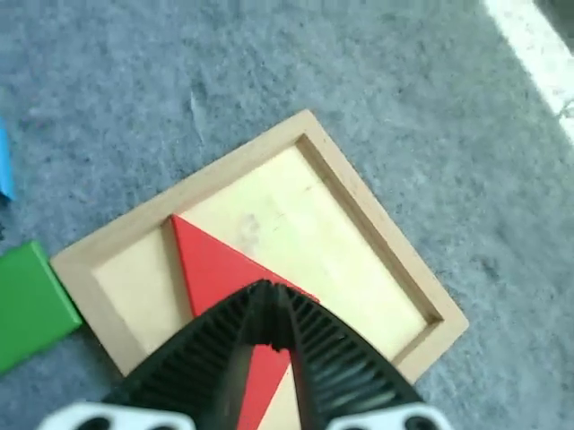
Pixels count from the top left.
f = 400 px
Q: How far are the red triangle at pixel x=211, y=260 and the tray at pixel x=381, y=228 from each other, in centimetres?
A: 8 cm
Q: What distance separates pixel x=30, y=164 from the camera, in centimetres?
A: 16 cm
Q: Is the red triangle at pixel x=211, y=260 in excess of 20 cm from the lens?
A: no
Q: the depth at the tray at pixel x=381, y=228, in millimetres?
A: 182 mm
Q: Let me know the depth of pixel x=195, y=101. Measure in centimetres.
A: 18 cm
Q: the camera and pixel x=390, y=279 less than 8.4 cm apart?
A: no
